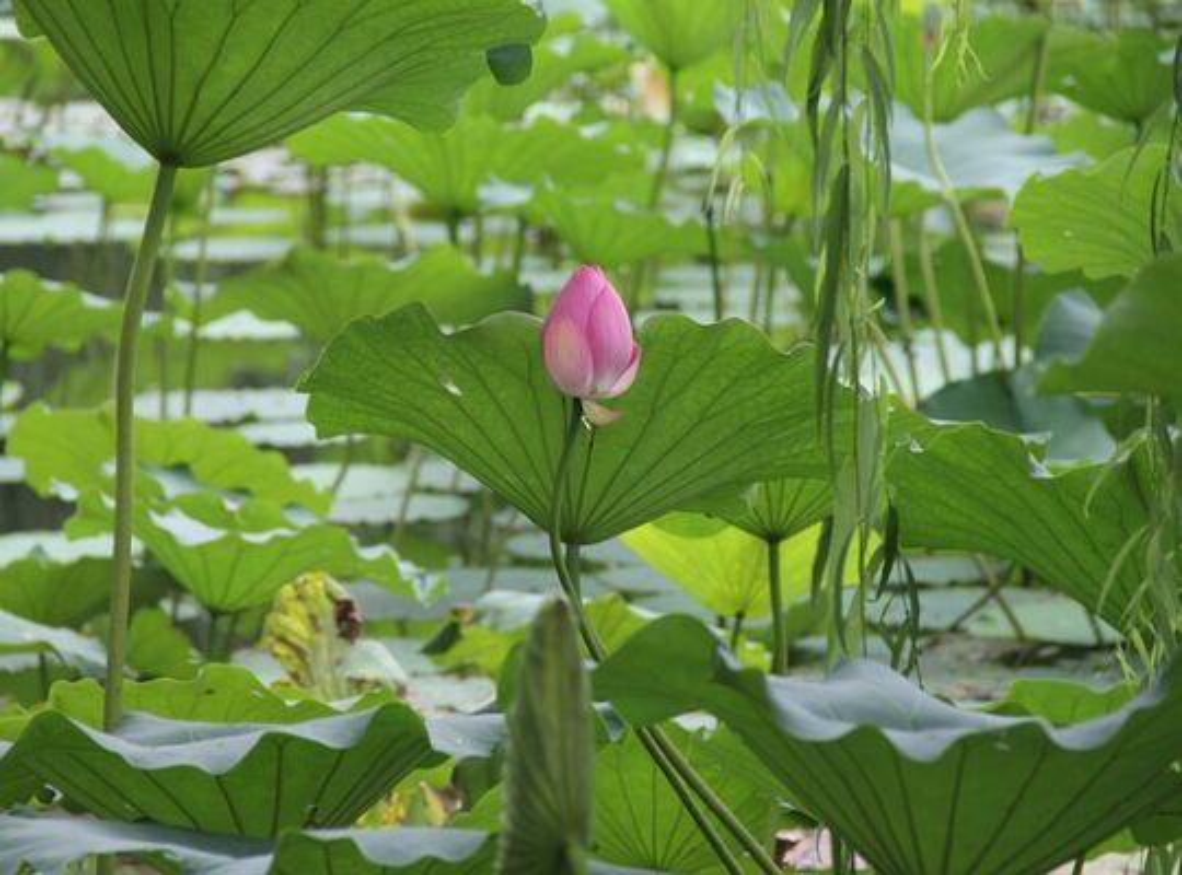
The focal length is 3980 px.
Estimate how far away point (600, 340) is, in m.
2.541
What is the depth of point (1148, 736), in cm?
225.7
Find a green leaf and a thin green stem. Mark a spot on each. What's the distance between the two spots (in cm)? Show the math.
Green leaf: pixel (522, 412), depth ≈ 267.7 cm
Thin green stem: pixel (130, 445), depth ≈ 285.7 cm
Difference in the image plane ≈ 28.5 cm
Depth difference = 285.7 − 267.7 = 18.0 cm
Straight-line distance = √(difference in the image plane² + depth difference²) = √(28.5² + 18.0²) = 33.7 cm
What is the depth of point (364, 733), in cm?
249.0
